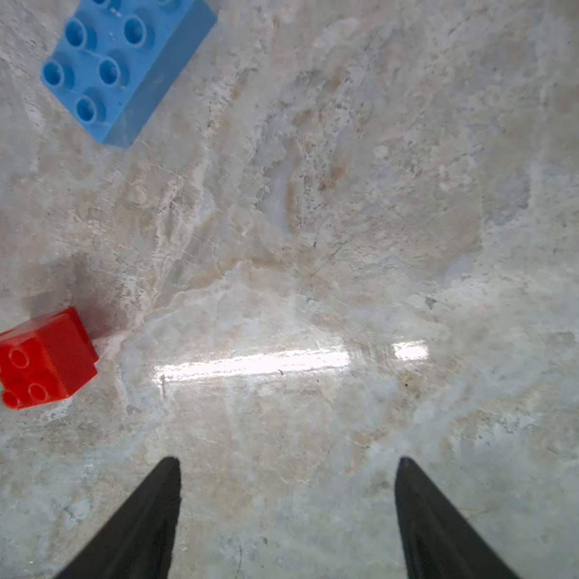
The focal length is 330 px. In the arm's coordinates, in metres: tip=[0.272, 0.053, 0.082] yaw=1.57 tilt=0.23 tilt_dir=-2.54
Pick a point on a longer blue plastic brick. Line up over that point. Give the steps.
Longer blue plastic brick: pixel (128, 45)
Going straight down, the gripper lands at: (315, 356)
Gap right in the picture ≈ -0.065 m
Gap up in the picture ≈ 0.120 m
Picture right, in the arm's axes = (cos(yaw), sin(yaw)) = (cos(1.57), sin(1.57)) = (0.001, 1.000)
Picture up, in the arm's axes = (-sin(yaw), cos(yaw)) = (-1.000, 0.001)
Move = gap right × picture right + gap up × picture up = -0.065 × (0.001, 1.000) + 0.120 × (-1.000, 0.001) = (-0.120, -0.065) m
New position = tip + move = (0.272, 0.053) + (-0.120, -0.065) = (0.152, -0.012) m
Length of the move = √((-0.120)² + (-0.065)²) = 0.136 m
Lined up before the move (within 0.02 m)? 0.136 ≥ 0.02, so no
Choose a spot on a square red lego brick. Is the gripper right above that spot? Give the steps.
Square red lego brick: pixel (41, 358)
Going straight down, the gripper lands at: (315, 356)
Gap right in the picture ≈ -0.115 m
Gap up in the picture ≈ 0.009 m
Picture right, in the arm's axes = (cos(yaw), sin(yaw)) = (cos(1.57), sin(1.57)) = (0.001, 1.000)
Picture up, in the arm's axes = (-sin(yaw), cos(yaw)) = (-1.000, 0.001)
Move = gap right × picture right + gap up × picture up = -0.115 × (0.001, 1.000) + 0.009 × (-1.000, 0.001) = (-0.009, -0.115) m
New position = tip + move = (0.272, 0.053) + (-0.009, -0.115) = (0.263, -0.062) m
Length of the move = √((-0.009)² + (-0.115)²) = 0.115 m
Lined up (within 0.02 m)? 0.115 ≥ 0.02, so no
